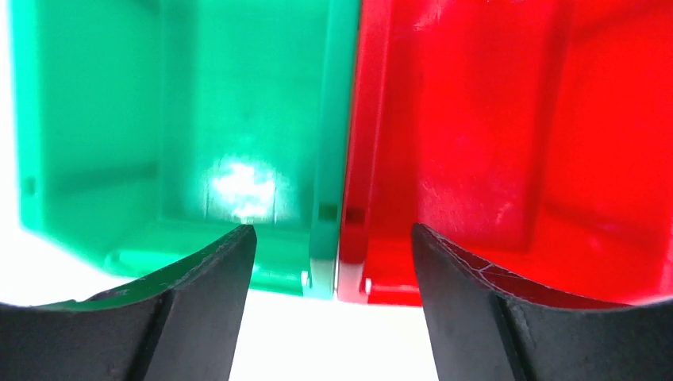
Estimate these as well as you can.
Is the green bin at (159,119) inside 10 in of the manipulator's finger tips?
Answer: Yes.
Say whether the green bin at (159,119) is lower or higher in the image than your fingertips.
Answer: Higher.
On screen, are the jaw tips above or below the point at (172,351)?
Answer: Above.
